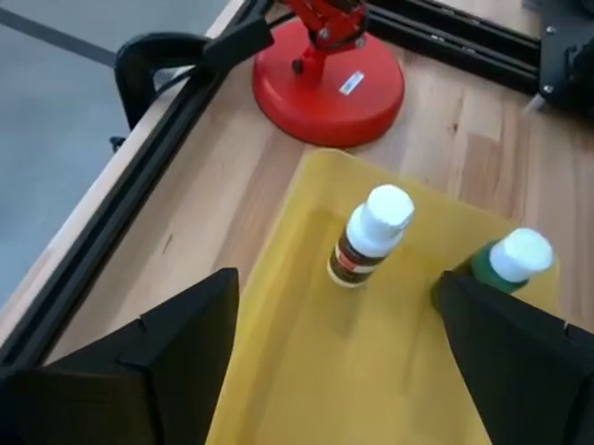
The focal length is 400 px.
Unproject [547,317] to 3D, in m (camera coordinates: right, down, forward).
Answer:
(0.048, 0.018, 0.075)

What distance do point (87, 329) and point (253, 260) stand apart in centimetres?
12.0

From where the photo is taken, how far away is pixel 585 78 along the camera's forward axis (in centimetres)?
40.5

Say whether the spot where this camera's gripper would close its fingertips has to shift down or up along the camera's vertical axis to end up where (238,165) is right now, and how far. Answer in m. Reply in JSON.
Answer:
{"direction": "up", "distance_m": 0.069}

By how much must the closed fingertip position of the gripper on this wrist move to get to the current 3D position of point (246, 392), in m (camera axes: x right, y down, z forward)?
(-0.046, 0.092, 0.154)

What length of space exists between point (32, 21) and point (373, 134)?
1.674 m

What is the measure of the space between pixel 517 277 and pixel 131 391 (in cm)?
23.0

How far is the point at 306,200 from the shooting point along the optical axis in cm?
33.5

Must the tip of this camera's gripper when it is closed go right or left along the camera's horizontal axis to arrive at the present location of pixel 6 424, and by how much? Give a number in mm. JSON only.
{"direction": "left", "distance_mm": 39}

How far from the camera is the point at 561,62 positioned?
0.429 meters

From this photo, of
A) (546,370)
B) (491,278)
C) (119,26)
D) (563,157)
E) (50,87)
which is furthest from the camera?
(119,26)

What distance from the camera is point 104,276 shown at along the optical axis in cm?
28.5

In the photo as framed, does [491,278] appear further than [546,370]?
Yes

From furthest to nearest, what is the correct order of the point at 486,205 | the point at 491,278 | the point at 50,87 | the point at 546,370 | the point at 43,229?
the point at 50,87 → the point at 43,229 → the point at 486,205 → the point at 491,278 → the point at 546,370

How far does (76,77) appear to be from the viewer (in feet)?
4.583

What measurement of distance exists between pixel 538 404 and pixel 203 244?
265 mm

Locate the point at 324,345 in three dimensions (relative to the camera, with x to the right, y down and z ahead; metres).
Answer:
(0.020, 0.088, 0.284)

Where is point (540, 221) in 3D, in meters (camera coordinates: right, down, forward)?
(0.224, -0.001, 0.361)

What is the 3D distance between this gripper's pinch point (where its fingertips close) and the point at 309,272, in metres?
0.199

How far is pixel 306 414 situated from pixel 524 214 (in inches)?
10.38

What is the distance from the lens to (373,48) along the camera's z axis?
0.392 meters

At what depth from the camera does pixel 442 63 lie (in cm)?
44.3

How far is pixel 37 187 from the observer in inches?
46.53

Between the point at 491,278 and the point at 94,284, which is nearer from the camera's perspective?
the point at 491,278

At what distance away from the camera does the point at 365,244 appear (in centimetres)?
24.0

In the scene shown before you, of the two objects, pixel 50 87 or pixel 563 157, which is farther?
pixel 50 87

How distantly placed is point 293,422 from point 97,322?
147 mm
